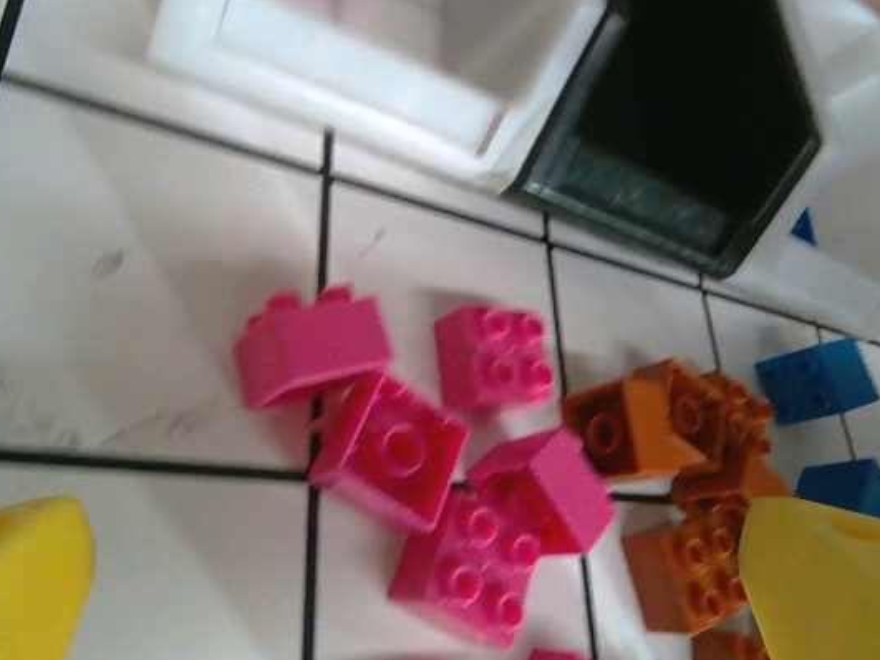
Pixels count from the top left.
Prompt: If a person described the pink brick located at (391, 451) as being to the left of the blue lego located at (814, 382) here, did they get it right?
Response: yes

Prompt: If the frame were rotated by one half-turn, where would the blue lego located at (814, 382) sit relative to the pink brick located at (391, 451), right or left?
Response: left

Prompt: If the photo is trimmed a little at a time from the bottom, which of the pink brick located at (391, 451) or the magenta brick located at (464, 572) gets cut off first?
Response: the magenta brick

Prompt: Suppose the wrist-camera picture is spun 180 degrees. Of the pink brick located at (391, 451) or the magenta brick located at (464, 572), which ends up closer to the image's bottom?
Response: the pink brick

